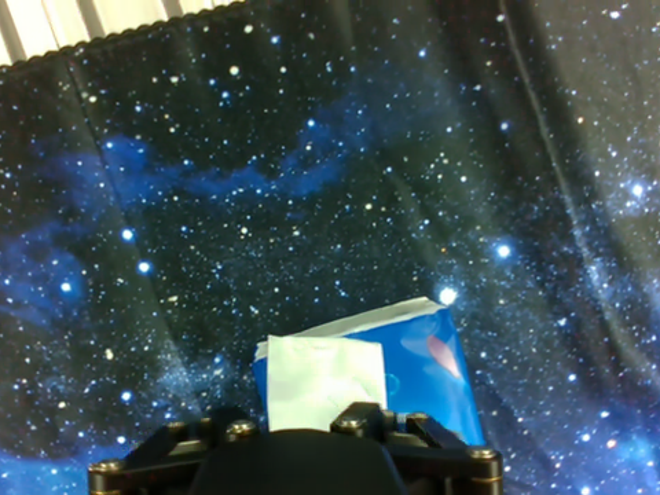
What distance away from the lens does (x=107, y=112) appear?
0.30 m

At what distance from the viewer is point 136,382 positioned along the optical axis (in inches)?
12.22

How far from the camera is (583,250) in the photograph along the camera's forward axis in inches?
13.28

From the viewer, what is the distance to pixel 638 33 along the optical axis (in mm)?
338

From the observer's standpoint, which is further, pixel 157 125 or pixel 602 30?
pixel 602 30

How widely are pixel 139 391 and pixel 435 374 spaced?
14.8cm

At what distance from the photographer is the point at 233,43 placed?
0.31 meters

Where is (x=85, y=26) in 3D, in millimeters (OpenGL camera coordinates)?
(-120, 109, -304)

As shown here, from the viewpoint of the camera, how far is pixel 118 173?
30.7cm

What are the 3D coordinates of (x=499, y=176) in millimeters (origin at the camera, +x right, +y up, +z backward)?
(89, 37, -331)

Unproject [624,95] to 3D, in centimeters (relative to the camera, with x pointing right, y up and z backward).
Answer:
(15.6, 8.0, -33.9)

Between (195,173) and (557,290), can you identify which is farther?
(557,290)

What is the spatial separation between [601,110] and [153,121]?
23.3 centimetres

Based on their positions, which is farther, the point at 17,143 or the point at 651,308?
the point at 651,308

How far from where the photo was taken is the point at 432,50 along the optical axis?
325 millimetres

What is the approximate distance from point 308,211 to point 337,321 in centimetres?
5.9

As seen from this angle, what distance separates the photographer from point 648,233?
34.2cm

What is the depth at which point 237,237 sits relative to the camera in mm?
315

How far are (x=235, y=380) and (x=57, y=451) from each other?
0.314ft

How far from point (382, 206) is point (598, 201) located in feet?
0.38

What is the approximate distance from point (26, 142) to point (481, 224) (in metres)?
0.23
